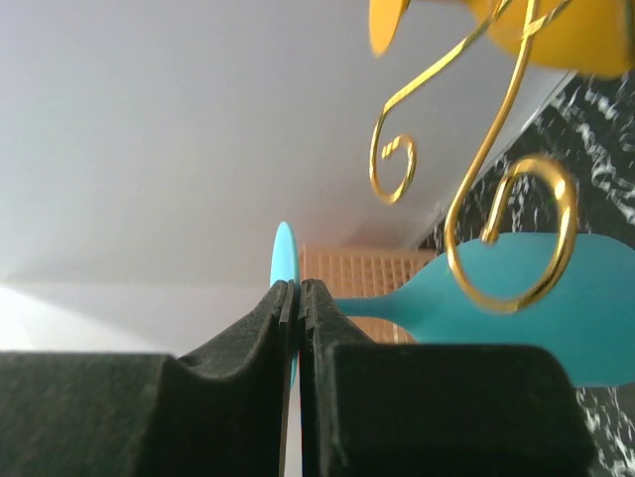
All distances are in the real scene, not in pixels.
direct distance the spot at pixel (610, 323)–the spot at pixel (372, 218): 66.3 cm.
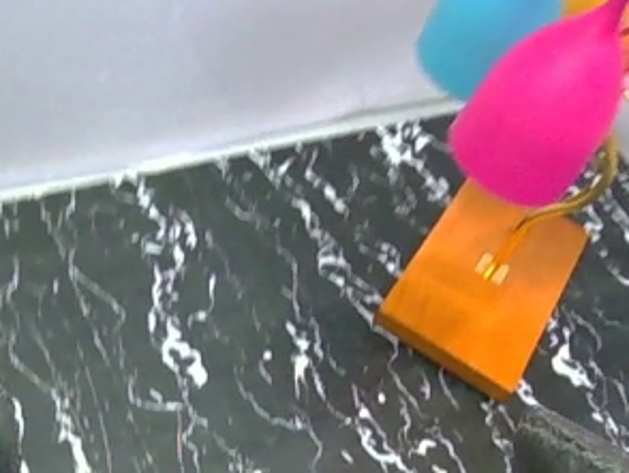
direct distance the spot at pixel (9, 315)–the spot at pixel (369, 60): 40.8 cm.
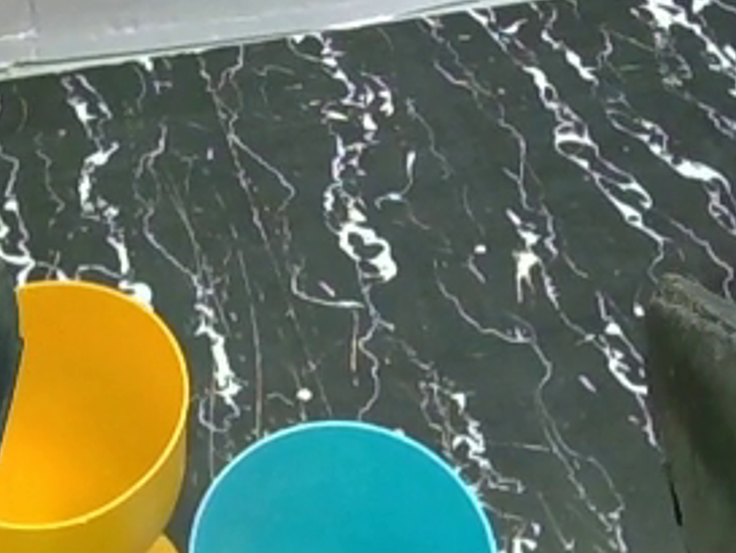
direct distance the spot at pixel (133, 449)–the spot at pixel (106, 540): 7.4 cm.
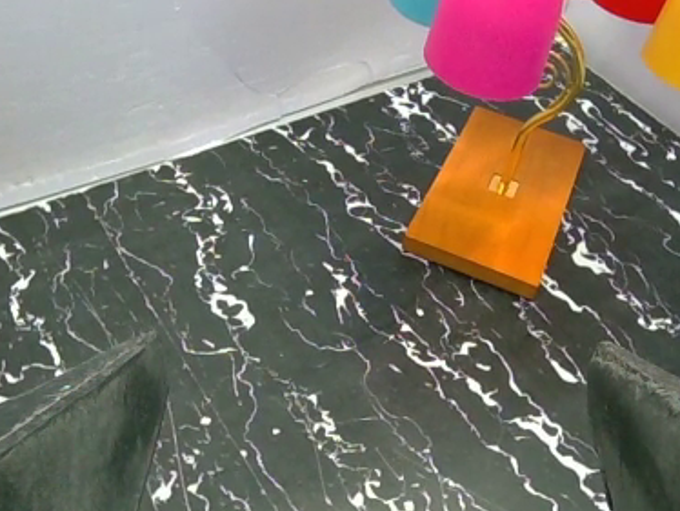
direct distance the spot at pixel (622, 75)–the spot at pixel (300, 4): 40.9 cm.
